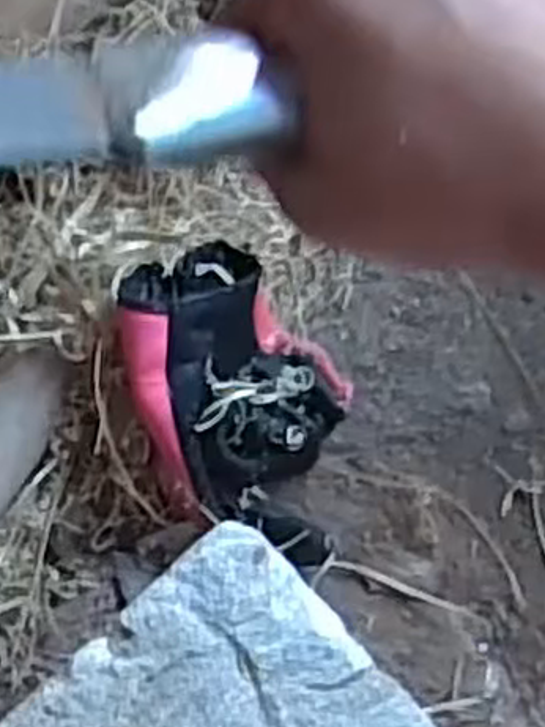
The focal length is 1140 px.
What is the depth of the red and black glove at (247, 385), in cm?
55.5
